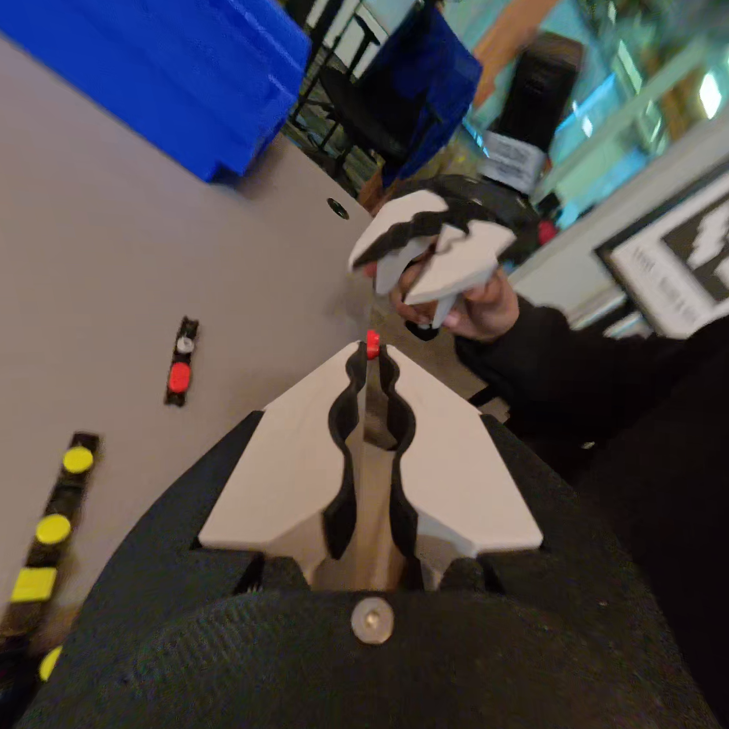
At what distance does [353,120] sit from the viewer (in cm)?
180.4

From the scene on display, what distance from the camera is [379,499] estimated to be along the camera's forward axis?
23.8cm

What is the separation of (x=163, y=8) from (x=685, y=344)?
18.86 inches

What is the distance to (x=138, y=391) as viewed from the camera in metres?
0.169

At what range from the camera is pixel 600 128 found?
312.1cm

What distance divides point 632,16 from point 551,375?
19.944 ft

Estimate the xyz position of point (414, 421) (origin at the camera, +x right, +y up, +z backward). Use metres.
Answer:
(0.013, -0.015, -0.092)

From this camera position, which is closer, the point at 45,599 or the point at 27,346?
the point at 45,599

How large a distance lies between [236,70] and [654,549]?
0.383 meters

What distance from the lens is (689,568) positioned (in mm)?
169

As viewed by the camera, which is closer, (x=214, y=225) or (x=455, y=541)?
(x=455, y=541)

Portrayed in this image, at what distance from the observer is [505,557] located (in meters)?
0.060

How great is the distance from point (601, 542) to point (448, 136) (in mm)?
2561

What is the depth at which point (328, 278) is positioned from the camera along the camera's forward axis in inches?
13.68

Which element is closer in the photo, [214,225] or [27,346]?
[27,346]

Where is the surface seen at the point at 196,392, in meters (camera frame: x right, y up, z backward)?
(-0.086, -0.015, -0.188)

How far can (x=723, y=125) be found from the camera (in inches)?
82.61
